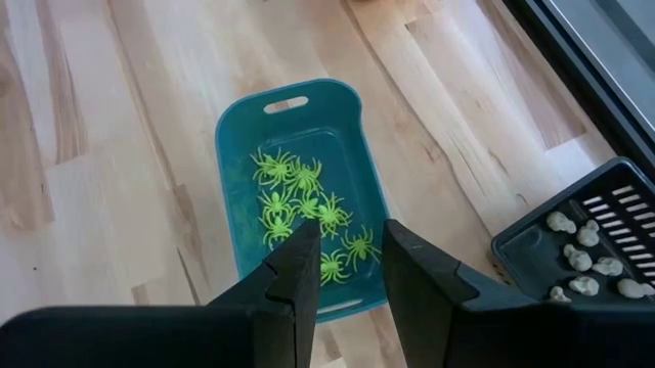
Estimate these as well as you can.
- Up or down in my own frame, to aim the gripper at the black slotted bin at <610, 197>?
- down
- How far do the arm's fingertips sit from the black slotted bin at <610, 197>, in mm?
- 231 millimeters
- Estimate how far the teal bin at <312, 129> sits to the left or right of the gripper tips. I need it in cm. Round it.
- left by 2 centimeters
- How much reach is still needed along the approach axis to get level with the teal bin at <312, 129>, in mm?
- 180 millimeters
